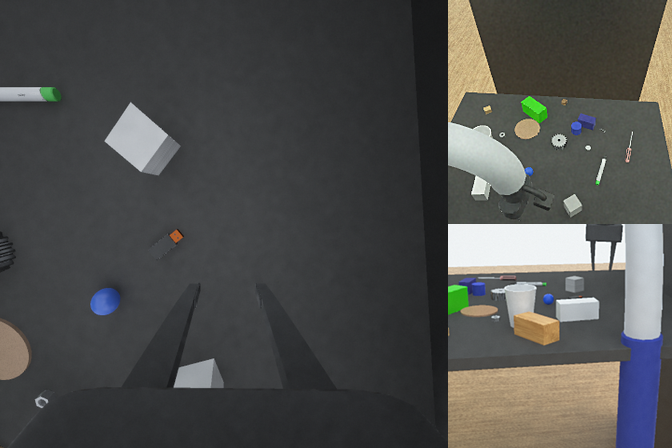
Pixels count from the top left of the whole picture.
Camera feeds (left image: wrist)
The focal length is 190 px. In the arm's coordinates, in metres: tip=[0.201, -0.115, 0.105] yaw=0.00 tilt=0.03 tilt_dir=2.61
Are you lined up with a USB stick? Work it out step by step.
USB stick: pixel (165, 244)
Where the gripper would land: (229, 249)
Offset right in the image ≈ -0.075 m
Offset up in the image ≈ 0.009 m
Image right, in the arm's axes = (cos(yaw), sin(yaw)) = (cos(0.00), sin(0.00)) = (1.000, 0.000)
Image up, in the arm's axes = (-sin(yaw), cos(yaw)) = (0.000, 1.000)
Move = offset right × image right + offset up × image up = -0.075 × (1.000, 0.000) + 0.009 × (0.000, 1.000) = (-0.075, 0.009) m
Target = tip + move = (0.201, -0.115) + (-0.075, 0.009) = (0.126, -0.106) m
Length of the move = √((-0.075)² + 0.009²) = 0.076 m
Lined up (within 0.02 m)? 0.076 ≥ 0.02, so no
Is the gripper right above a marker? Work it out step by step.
Marker: pixel (29, 94)
Where the gripper would land: (229, 249)
Offset right in the image ≈ -0.206 m
Offset up in the image ≈ 0.169 m
Image right, in the arm's axes = (cos(yaw), sin(yaw)) = (cos(0.00), sin(0.00)) = (1.000, 0.000)
Image up, in the arm's axes = (-sin(yaw), cos(yaw)) = (0.000, 1.000)
Move = offset right × image right + offset up × image up = -0.206 × (1.000, 0.000) + 0.169 × (0.000, 1.000) = (-0.206, 0.169) m
Target = tip + move = (0.201, -0.115) + (-0.206, 0.169) = (-0.005, 0.054) m
Length of the move = √((-0.206)² + 0.169²) = 0.266 m
Lined up (within 0.02 m)? 0.266 ≥ 0.02, so no
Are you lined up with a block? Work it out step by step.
Block: pixel (141, 141)
Where the gripper would land: (229, 249)
Offset right in the image ≈ -0.078 m
Offset up in the image ≈ 0.114 m
Image right, in the arm's axes = (cos(yaw), sin(yaw)) = (cos(0.00), sin(0.00)) = (1.000, 0.000)
Image up, in the arm's axes = (-sin(yaw), cos(yaw)) = (0.000, 1.000)
Move = offset right × image right + offset up × image up = -0.078 × (1.000, 0.000) + 0.114 × (0.000, 1.000) = (-0.078, 0.114) m
Target = tip + move = (0.201, -0.115) + (-0.078, 0.114) = (0.123, -0.001) m
Length of the move = √((-0.078)² + 0.114²) = 0.138 m
Lined up (within 0.02 m)? 0.138 ≥ 0.02, so no
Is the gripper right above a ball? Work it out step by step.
Ball: pixel (105, 301)
Where the gripper would land: (229, 249)
Offset right in the image ≈ -0.143 m
Offset up in the image ≈ -0.055 m
Image right, in the arm's axes = (cos(yaw), sin(yaw)) = (cos(0.00), sin(0.00)) = (1.000, 0.000)
Image up, in the arm's axes = (-sin(yaw), cos(yaw)) = (0.000, 1.000)
Move = offset right × image right + offset up × image up = -0.143 × (1.000, 0.000) + (-0.055) × (0.000, 1.000) = (-0.143, -0.055) m
Target = tip + move = (0.201, -0.115) + (-0.143, -0.055) = (0.058, -0.170) m
Length of the move = √((-0.143)² + (-0.055)²) = 0.153 m
Lined up (within 0.02 m)? 0.153 ≥ 0.02, so no
